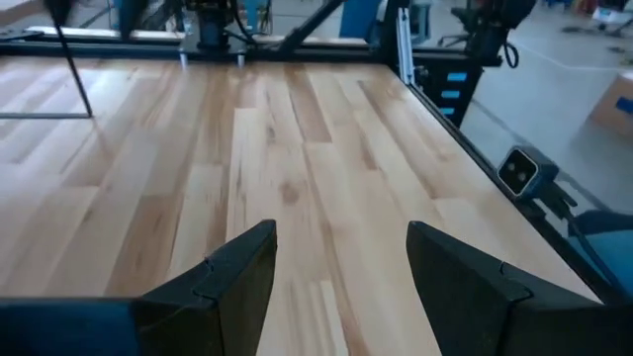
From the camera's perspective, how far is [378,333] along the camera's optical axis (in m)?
0.24

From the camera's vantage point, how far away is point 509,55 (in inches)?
29.43

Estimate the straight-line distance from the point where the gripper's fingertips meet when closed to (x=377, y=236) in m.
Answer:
0.21

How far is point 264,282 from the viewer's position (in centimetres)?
8.8

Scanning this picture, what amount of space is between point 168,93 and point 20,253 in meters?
0.32

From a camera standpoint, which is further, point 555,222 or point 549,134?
point 549,134

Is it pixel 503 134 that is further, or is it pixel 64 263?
pixel 503 134

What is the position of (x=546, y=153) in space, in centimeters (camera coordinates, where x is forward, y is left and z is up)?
(214.1, -153.8, 18.1)

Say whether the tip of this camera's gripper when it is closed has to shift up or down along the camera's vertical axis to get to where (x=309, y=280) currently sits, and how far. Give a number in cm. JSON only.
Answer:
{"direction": "down", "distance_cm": 6.5}

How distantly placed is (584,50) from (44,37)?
512.8cm

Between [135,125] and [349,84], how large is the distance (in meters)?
0.36

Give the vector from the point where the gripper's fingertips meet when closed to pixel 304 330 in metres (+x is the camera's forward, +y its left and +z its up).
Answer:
(0.126, 0.021, -0.092)

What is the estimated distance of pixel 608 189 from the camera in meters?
1.88

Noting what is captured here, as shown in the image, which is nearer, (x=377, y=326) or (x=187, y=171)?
(x=377, y=326)

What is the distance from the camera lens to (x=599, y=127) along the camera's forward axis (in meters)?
2.54

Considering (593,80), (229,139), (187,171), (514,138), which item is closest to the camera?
(187,171)

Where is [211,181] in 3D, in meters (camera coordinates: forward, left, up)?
(0.355, 0.119, -0.001)

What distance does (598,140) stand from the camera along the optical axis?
2.34m

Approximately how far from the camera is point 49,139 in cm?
38.9

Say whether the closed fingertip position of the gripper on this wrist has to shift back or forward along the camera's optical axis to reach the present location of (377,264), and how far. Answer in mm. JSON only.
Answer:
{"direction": "forward", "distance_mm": 177}

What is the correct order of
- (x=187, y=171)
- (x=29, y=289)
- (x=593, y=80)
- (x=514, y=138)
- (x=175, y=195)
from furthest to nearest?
(x=593, y=80)
(x=514, y=138)
(x=187, y=171)
(x=175, y=195)
(x=29, y=289)

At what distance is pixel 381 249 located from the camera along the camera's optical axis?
0.30 m

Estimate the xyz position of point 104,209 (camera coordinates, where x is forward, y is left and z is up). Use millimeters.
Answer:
(310, 209, -28)

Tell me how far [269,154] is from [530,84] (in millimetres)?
3585

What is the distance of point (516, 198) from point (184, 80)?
53.2 centimetres

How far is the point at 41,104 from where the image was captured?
0.45m

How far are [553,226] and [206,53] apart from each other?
61.4 cm
